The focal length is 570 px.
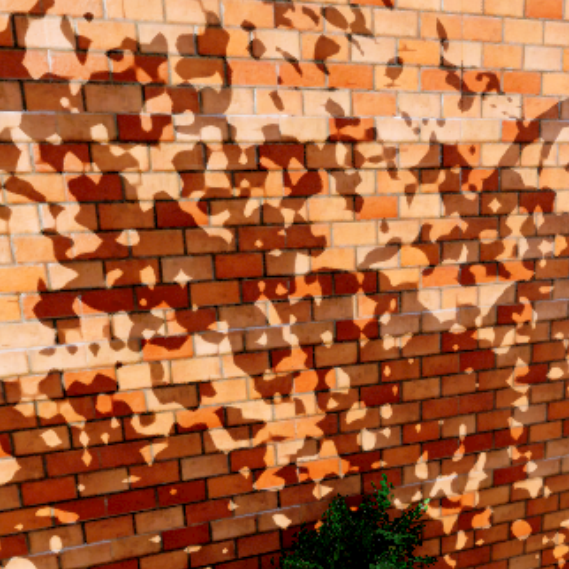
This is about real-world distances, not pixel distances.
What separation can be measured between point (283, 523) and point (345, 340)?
1.06m

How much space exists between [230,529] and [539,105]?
9.37ft

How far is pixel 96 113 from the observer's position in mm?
2621

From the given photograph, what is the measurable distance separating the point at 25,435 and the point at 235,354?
1.05m

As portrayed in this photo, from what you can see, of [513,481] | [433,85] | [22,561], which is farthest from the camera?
[513,481]

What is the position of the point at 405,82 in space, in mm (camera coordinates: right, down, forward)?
(613, -987, 3045)

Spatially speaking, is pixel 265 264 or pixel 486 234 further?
pixel 486 234

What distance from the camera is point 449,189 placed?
3143 millimetres

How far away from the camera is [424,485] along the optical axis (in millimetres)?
3180

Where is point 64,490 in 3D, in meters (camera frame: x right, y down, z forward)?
(-1.06, 1.00, 2.60)

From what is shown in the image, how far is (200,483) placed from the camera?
2.79 meters

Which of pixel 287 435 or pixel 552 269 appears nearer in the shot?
pixel 287 435

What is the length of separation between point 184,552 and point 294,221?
5.89ft

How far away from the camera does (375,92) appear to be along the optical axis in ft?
9.84

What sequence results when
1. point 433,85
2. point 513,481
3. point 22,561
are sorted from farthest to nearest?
point 513,481, point 433,85, point 22,561

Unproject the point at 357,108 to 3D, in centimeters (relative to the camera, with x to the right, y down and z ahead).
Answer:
(37, -84, 298)

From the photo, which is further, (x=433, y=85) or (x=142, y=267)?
(x=433, y=85)

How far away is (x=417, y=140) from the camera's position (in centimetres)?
308

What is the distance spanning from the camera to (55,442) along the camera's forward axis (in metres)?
2.59

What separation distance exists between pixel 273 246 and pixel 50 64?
1222 millimetres

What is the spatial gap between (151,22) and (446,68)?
148 centimetres

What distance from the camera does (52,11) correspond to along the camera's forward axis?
2.57m

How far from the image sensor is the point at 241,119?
281cm
